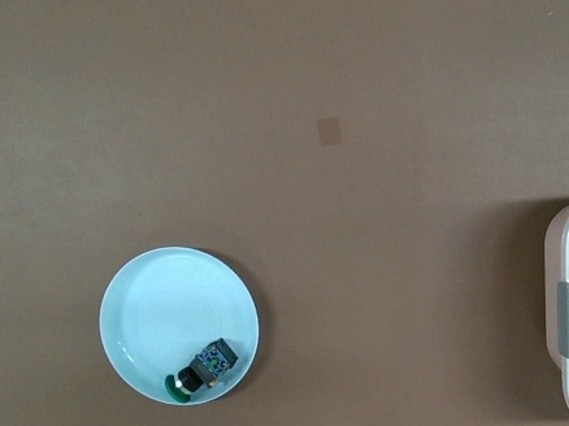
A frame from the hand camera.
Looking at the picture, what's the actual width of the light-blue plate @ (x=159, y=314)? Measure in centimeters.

19 cm

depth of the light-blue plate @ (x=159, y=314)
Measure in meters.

0.59 m

